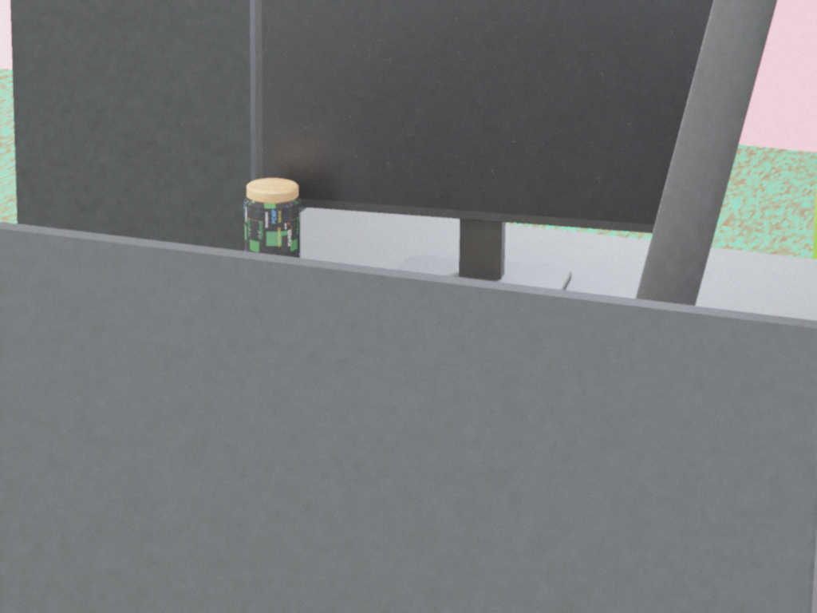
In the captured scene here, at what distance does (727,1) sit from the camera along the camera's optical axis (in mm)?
3062

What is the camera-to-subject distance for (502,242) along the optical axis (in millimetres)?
3723

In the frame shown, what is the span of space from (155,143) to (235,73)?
17.4cm

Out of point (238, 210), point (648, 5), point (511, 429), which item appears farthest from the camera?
point (238, 210)

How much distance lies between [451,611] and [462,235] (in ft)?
3.51

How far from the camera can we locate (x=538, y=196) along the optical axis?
368.0cm

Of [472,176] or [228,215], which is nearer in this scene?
[472,176]

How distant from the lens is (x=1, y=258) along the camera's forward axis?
2.78 meters

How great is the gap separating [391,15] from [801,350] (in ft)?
4.06

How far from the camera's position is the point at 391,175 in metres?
3.71

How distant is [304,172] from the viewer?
3736 millimetres

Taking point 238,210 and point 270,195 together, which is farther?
point 238,210

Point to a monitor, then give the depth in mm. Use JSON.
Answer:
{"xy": [477, 114], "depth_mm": 3663}

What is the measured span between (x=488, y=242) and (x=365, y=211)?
0.535 ft

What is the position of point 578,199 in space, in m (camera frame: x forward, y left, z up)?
(3.670, -0.213, 0.134)

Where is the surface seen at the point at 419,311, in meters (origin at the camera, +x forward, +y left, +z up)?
(2.645, -0.010, -0.005)

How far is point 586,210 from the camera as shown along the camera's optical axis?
367.2 cm

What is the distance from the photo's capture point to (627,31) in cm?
358.9
